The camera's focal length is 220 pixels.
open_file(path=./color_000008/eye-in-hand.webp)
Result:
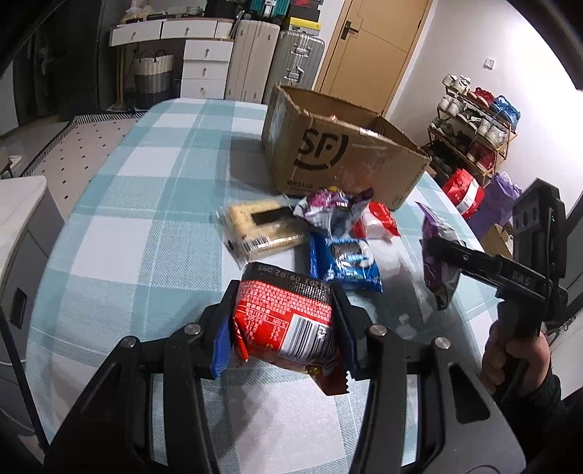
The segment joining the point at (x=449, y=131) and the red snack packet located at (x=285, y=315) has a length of 2.327 metres.
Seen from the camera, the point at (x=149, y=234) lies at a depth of 0.214 metres.
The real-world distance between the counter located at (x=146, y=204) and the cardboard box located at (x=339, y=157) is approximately 0.253 metres.
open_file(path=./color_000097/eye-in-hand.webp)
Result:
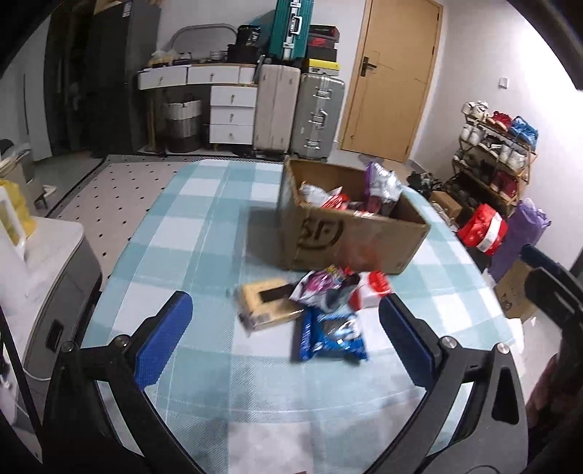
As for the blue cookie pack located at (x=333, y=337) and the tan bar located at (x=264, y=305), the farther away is the tan bar.
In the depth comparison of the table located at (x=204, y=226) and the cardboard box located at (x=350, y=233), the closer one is the cardboard box.
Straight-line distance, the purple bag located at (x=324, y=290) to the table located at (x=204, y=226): 0.268 metres.
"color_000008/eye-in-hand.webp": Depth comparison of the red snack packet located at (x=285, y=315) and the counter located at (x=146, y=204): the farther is the counter.
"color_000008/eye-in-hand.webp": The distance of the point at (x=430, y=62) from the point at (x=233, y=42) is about 2.470 metres.
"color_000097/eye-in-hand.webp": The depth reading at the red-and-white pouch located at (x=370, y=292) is 0.322 metres.
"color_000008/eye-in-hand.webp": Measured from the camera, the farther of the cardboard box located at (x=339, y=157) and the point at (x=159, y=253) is the cardboard box located at (x=339, y=157).
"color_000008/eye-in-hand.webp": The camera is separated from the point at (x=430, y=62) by 1.860 metres.
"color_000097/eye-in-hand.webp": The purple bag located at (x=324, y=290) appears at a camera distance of 0.283 metres.
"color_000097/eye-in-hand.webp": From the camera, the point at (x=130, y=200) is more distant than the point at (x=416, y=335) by 1.215 metres.
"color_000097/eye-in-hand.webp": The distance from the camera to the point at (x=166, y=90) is 1.679 metres.
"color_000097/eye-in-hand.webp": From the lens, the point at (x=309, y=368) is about 0.242 metres away.
